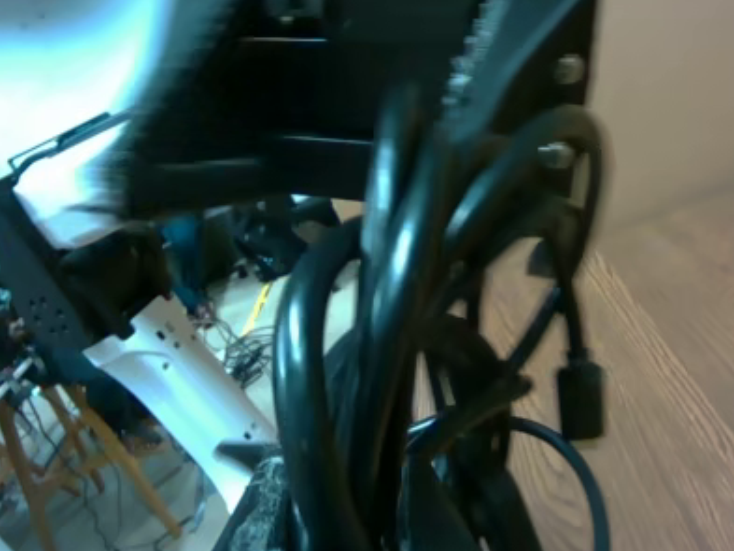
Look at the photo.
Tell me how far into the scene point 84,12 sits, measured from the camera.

3.5 meters.

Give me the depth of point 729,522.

0.5 meters.

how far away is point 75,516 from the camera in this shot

2.5 meters.

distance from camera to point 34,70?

3.6 meters.

